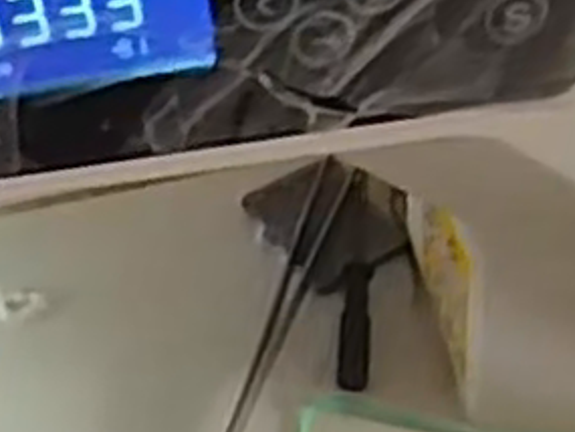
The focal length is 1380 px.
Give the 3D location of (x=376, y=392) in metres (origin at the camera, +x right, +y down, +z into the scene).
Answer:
(0.025, 0.051, 0.393)

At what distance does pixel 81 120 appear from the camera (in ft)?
0.842

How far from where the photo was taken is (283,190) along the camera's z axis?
1.452 feet

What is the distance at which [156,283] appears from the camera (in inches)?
16.73

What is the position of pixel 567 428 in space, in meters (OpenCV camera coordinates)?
(0.076, 0.058, 0.370)

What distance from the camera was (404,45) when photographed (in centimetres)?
25.6

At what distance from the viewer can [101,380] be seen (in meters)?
0.405

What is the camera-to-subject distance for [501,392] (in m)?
0.366

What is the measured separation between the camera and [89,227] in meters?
0.441

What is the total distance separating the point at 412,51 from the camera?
0.257m

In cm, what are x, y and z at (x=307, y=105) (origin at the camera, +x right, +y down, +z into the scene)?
(0.4, -2.1, 26.1)

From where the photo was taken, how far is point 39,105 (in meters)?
0.253
